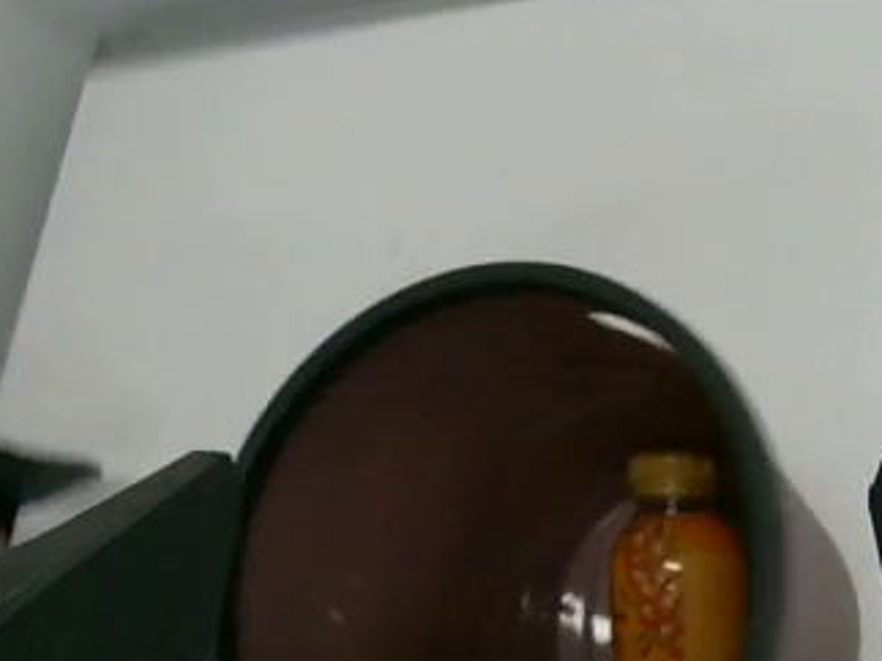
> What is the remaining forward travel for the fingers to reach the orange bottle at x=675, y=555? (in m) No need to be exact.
0.14 meters ahead.
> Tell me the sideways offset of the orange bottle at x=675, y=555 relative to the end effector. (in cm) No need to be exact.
Estimate: 5 centimeters to the right.
